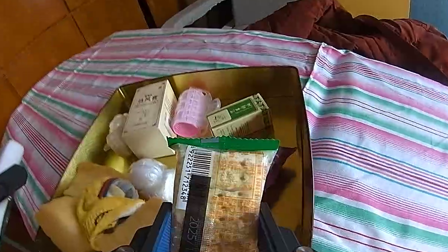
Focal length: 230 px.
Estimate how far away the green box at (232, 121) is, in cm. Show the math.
Actual size ≈ 7.0 cm
Edge pixels: (211, 129), (268, 108)
Size in the image = sqrt((268 - 211)^2 + (129 - 108)^2) = 61 px
Distance = focal length * actual size / size in the image = 230 * 7.0 / 61 = 26.4 cm
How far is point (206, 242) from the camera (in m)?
0.104
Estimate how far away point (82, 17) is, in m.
0.782
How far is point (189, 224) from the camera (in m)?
0.107
